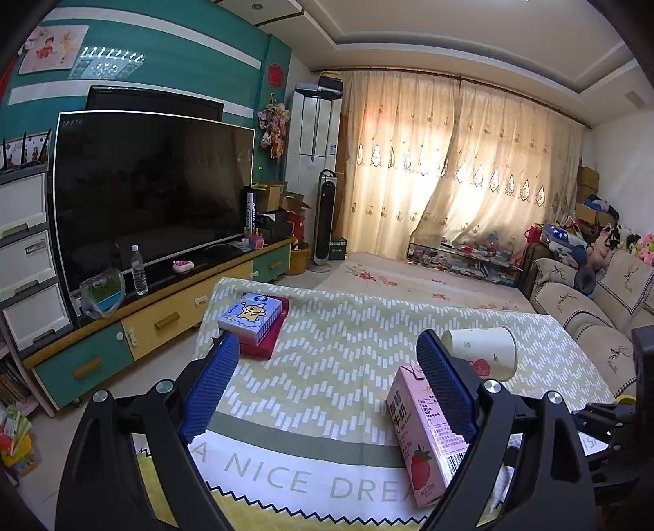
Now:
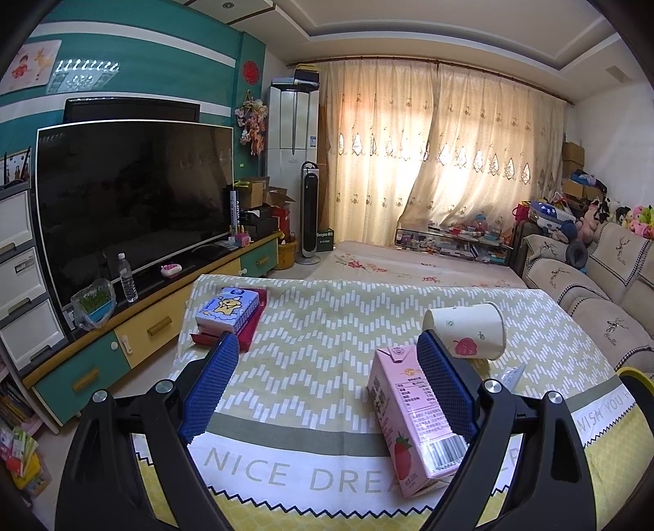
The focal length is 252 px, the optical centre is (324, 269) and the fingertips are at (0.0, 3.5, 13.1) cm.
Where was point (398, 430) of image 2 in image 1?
[417, 443]
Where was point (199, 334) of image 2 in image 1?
[218, 338]
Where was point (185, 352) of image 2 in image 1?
[201, 354]
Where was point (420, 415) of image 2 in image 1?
[440, 430]
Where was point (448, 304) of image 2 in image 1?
[463, 326]
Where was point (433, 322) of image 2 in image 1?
[451, 343]
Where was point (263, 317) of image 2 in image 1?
[285, 325]
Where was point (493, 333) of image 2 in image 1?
[506, 356]
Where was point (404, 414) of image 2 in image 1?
[426, 429]
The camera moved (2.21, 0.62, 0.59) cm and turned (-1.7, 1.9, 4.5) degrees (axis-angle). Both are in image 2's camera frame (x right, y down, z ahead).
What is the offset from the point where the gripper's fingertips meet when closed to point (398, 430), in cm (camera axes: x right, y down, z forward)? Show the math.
Same point in image 1: (417, 443)
Lens distortion: too large to triangulate
Estimated depth ≈ 14.0 cm
Right of the camera ≈ 5.0 cm
Down from the camera ≈ 10.9 cm
Offset = (right, down, depth) - fingertips = (5.0, 10.9, 14.0) - (0.0, 3.5, 13.1) = (5.0, 7.4, 0.9) cm
Between the fingers? no
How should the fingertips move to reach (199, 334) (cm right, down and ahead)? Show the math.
Same point in image 1: (218, 338)
Lens distortion: too large to triangulate
Estimated depth ≈ 25.2 cm
Right of the camera ≈ -14.1 cm
Down from the camera ≈ 7.3 cm
Offset = (right, down, depth) - fingertips = (-14.1, 7.3, 25.2) - (0.0, 3.5, 13.1) = (-14.1, 3.8, 12.1) cm
Between the fingers? no
